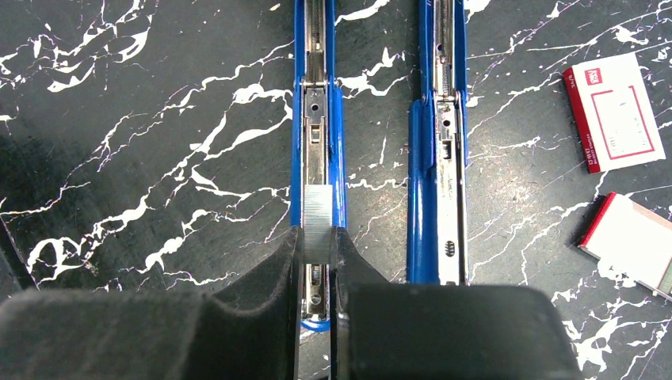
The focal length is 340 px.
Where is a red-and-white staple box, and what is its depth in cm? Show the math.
Location: (614, 111)
Opposite edges: (598, 59), (627, 166)
Size in pixels = sqrt((627 - 598)**2 + (166 - 59)**2) = 111 px
Actual size ~ 6.8 cm
Depth = focal length * actual size / size in pixels = 340 * 6.8 / 111 = 20.8 cm
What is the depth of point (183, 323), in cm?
3.6
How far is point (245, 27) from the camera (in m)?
0.233
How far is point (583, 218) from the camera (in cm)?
21.3
